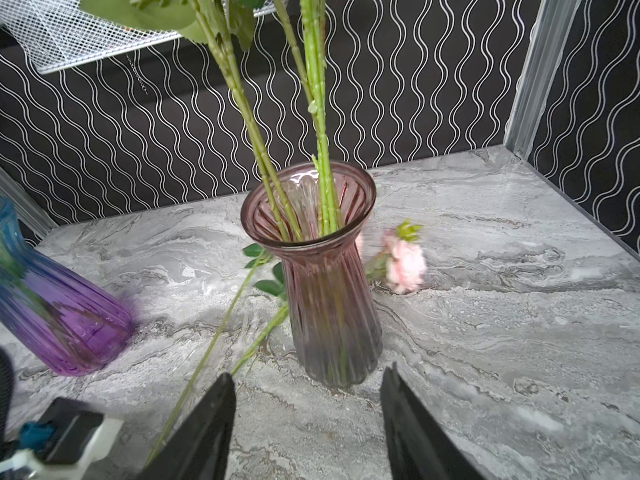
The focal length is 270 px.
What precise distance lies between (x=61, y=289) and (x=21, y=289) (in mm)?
35

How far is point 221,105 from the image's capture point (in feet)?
1.811

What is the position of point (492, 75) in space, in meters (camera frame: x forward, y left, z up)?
(0.534, -0.338, 0.303)

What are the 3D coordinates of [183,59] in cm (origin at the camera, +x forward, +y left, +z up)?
(49.9, 26.5, 33.0)

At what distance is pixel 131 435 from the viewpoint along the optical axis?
0.304 m

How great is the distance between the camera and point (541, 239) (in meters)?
0.398

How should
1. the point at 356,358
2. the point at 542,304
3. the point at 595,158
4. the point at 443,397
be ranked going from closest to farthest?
1. the point at 356,358
2. the point at 443,397
3. the point at 542,304
4. the point at 595,158

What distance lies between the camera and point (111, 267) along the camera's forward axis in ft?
1.707

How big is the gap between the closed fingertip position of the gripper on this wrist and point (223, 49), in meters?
0.169

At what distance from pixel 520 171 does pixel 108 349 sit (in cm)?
72.9

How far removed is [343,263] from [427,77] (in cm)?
49.8

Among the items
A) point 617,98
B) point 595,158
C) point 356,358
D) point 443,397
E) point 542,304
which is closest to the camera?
point 356,358

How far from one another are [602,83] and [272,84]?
1.779 feet

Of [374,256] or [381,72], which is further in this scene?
[381,72]

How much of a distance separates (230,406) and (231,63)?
0.164 metres

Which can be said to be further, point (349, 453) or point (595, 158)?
point (595, 158)

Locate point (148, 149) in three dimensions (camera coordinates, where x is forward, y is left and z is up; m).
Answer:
(0.603, 0.402, 0.198)

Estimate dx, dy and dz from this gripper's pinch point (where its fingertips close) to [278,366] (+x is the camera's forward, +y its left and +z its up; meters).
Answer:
(0.237, 0.047, -0.098)

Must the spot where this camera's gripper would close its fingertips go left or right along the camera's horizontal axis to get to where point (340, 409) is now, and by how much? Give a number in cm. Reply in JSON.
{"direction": "right", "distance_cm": 2.6}

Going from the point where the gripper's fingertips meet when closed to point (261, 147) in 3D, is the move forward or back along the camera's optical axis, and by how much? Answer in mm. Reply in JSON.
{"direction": "forward", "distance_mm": 67}

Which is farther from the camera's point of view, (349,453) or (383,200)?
(383,200)

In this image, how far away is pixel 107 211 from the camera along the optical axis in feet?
2.283

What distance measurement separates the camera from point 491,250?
400mm

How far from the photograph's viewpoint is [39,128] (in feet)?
1.839

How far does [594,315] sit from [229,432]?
40.7 cm

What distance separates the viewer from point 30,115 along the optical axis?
0.543 m

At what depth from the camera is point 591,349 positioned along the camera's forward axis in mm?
295
